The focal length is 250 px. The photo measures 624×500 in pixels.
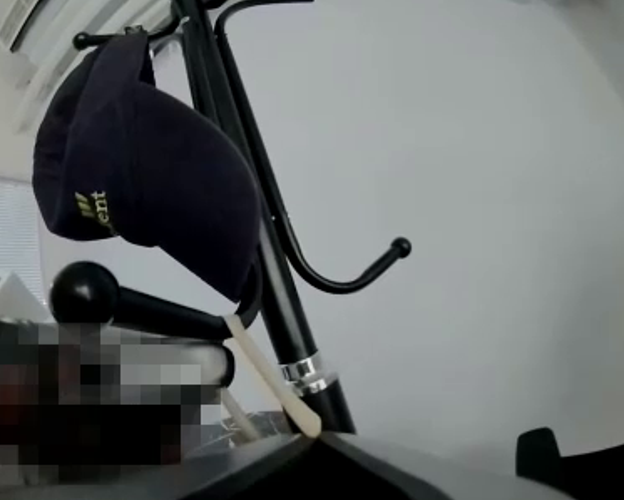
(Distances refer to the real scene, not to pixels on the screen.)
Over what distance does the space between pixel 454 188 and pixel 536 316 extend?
457 mm

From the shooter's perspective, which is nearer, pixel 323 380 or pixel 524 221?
pixel 323 380

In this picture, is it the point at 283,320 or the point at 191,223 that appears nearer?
the point at 191,223

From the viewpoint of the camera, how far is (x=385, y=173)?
0.76 metres

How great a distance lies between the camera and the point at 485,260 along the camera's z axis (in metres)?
0.65

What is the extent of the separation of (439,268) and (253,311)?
2.222 feet

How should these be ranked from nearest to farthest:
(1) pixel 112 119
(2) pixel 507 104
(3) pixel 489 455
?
1. (1) pixel 112 119
2. (3) pixel 489 455
3. (2) pixel 507 104

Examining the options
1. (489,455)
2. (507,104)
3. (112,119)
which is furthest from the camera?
(507,104)

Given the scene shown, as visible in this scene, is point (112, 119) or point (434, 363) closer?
point (112, 119)

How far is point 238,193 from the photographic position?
12.9 centimetres

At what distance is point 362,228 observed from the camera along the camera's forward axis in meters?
0.76

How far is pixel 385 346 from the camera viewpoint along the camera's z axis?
700mm

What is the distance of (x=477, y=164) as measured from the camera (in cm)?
68.9

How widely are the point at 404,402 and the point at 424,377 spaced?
10.3cm

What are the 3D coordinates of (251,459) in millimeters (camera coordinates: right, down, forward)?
(-21, 68, 64)

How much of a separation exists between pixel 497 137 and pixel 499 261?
38.8cm

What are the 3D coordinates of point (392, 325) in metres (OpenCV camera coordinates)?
(0.240, 0.217, 0.704)

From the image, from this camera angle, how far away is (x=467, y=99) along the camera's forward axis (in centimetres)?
71.7

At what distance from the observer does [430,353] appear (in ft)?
2.17

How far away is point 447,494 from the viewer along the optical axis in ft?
0.14

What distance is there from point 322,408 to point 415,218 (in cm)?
67.3

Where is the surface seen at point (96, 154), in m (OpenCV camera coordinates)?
(-0.120, -0.060, 0.118)

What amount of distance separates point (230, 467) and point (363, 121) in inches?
35.60
